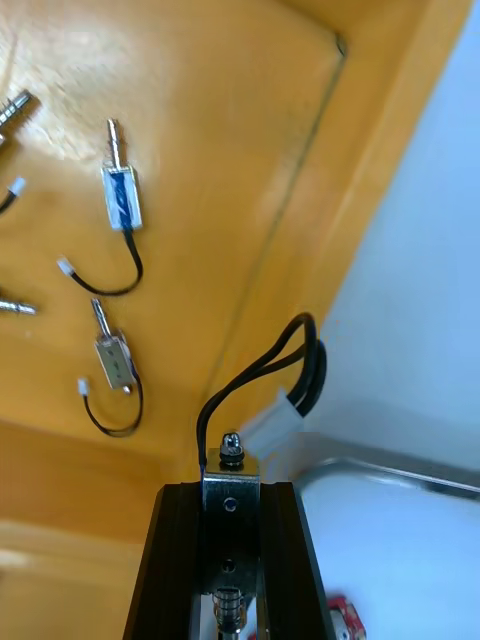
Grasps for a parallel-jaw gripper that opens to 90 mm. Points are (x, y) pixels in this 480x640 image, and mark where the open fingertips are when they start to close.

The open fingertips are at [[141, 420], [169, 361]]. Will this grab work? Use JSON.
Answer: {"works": false, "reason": "slips"}

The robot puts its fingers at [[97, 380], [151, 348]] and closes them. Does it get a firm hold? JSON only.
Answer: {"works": true}

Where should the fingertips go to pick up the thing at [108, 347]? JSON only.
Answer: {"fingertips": [[84, 359], [148, 340]]}

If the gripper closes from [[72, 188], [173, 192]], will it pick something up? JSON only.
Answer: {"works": true}

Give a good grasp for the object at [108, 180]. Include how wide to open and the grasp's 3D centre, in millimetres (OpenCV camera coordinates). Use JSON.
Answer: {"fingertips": [[88, 201], [159, 196]], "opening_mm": 37, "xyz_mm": [-56, -58, 206]}

